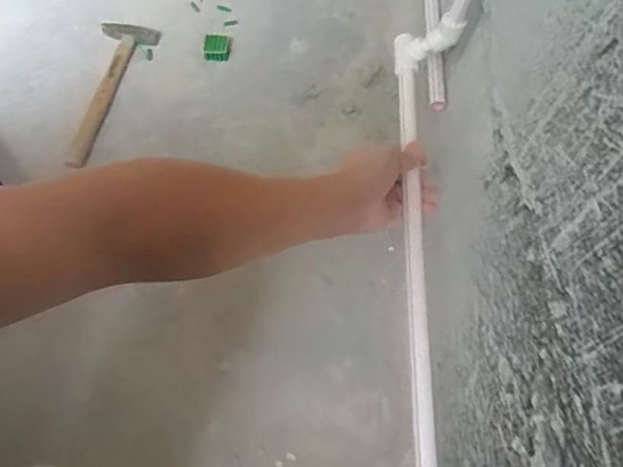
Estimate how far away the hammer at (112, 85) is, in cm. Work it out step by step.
Edges: (120, 23), (81, 167)
Actual size parallel to the image plane ≈ 25.0 cm
Apparent size = √((120 − 81)² + (167 − 23)²) = 149 px
Focal length ≈ 510 px
Distance from the camera = focal length × actual size ÷ apparent size = 510 × 25.0 ÷ 149 = 85.6 cm
